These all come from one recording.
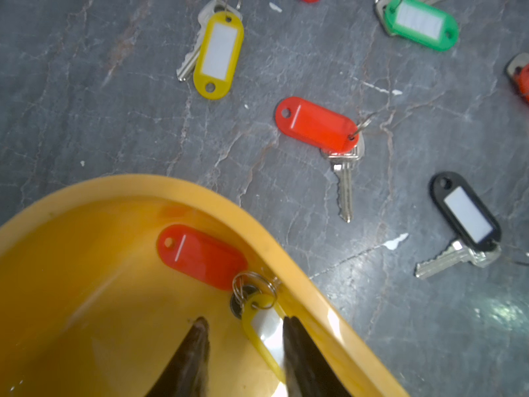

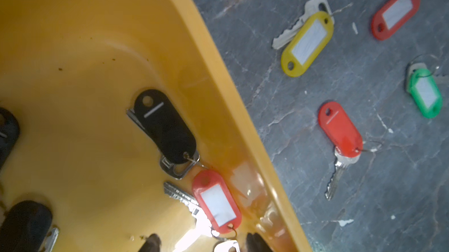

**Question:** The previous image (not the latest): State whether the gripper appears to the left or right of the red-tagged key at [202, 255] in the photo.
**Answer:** Right

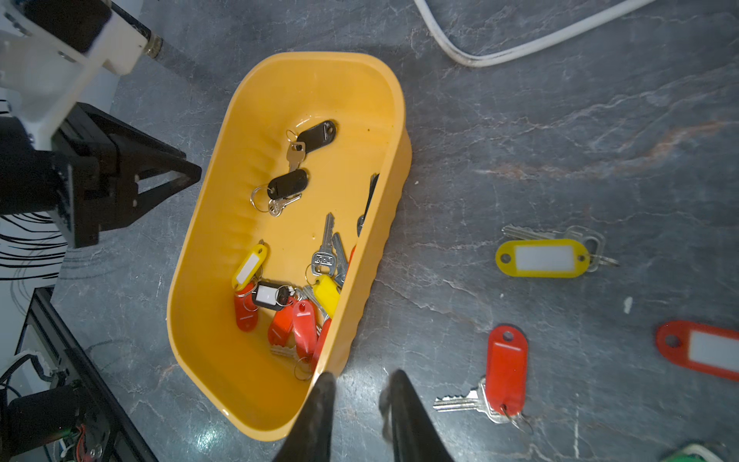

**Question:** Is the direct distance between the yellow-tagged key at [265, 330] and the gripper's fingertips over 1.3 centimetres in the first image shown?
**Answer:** Yes

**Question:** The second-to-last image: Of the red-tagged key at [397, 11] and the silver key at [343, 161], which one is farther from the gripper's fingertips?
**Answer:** The red-tagged key

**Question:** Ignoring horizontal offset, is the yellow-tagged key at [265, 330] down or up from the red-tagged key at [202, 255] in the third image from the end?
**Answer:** Down

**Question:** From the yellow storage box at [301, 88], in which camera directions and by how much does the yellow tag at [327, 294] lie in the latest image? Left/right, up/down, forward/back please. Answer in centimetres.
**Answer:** 2.3 centimetres right, then 16.4 centimetres down, then 0.6 centimetres back

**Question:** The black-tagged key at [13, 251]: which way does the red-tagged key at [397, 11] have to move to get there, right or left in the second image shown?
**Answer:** Left

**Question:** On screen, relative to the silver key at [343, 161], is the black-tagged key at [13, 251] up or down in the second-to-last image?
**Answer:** Down

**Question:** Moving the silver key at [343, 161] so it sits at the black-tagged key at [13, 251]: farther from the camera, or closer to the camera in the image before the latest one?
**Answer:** Closer

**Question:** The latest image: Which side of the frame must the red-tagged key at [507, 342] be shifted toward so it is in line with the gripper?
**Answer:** Left

